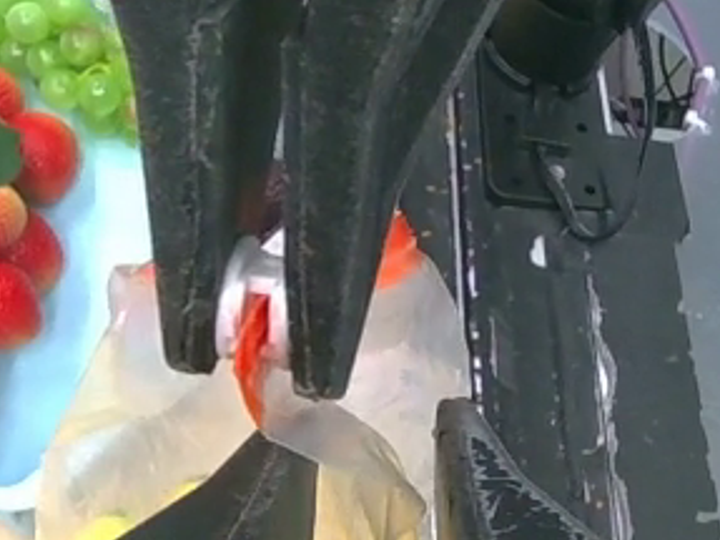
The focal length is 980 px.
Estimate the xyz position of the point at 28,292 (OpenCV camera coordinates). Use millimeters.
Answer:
(-126, 9, 382)

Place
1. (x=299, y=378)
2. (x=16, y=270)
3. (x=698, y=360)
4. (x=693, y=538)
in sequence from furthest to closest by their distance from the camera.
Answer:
(x=698, y=360)
(x=693, y=538)
(x=16, y=270)
(x=299, y=378)

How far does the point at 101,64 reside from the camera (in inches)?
17.72

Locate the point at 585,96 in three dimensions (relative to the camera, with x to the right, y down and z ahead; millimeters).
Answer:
(125, -96, 533)

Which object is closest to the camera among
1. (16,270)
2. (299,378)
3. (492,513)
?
(492,513)

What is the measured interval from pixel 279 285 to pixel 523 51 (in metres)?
0.421

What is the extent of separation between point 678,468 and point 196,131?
0.391 meters

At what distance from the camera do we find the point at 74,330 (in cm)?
42.2

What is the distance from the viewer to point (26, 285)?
381 mm

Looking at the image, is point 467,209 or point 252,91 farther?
point 467,209

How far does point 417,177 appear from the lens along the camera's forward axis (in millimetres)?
498

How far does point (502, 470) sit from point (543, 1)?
40.0 centimetres

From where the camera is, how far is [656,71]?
553 millimetres

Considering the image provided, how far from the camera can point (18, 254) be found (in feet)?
1.299

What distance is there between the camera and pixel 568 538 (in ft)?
0.298

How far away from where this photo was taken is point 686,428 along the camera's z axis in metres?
0.452

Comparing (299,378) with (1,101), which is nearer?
(299,378)

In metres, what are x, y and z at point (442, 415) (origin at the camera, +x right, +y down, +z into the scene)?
(0.012, 0.020, 0.136)

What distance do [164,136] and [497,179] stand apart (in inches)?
15.98

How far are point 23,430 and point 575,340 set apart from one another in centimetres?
24.8

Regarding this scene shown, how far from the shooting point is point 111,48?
447mm

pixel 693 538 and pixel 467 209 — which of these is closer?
pixel 693 538

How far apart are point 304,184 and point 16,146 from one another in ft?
1.050
